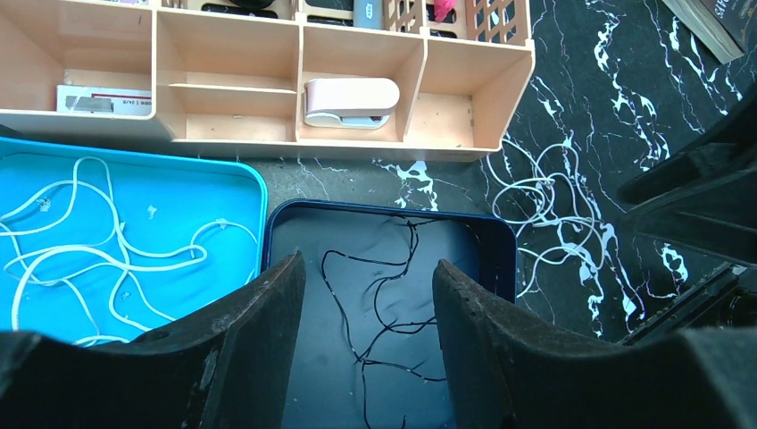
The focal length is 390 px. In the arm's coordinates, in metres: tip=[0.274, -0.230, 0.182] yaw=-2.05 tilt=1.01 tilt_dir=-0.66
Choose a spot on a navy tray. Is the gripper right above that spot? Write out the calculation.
Navy tray: at (313, 227)
Going straight down, the gripper lands at: (312, 261)
Gap right in the image ~ 0.001 m
Gap up in the image ~ 0.026 m
Image right, in the arm's axes = (cos(yaw), sin(yaw)) = (cos(-2.05), sin(-2.05)) = (-0.461, -0.887)
Image up, in the arm's axes = (-sin(yaw), cos(yaw)) = (0.887, -0.461)
Move = gap right * image right + gap up * image up = 0.001 * (-0.461, -0.887) + 0.026 * (0.887, -0.461) = (0.023, -0.013) m
New position = tip + move = (0.274, -0.230) + (0.023, -0.013) = (0.297, -0.243) m
Length of the move = sqrt(0.023**2 + (-0.013)**2) = 0.026 m
Lined up (within 0.02 m)? 0.026 >= 0.02, so no
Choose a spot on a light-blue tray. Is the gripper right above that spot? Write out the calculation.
Light-blue tray: at (201, 191)
Going straight down, the gripper lands at: (312, 261)
Gap right in the image ~ -0.084 m
Gap up in the image ~ 0.051 m
Image right, in the arm's axes = (cos(yaw), sin(yaw)) = (cos(-2.05), sin(-2.05)) = (-0.461, -0.887)
Image up, in the arm's axes = (-sin(yaw), cos(yaw)) = (0.887, -0.461)
Move = gap right * image right + gap up * image up = -0.084 * (-0.461, -0.887) + 0.051 * (0.887, -0.461) = (0.084, 0.051) m
New position = tip + move = (0.274, -0.230) + (0.084, 0.051) = (0.358, -0.179) m
Length of the move = sqrt(0.084**2 + 0.051**2) = 0.098 m
Lined up (within 0.02 m)? 0.098 >= 0.02, so no
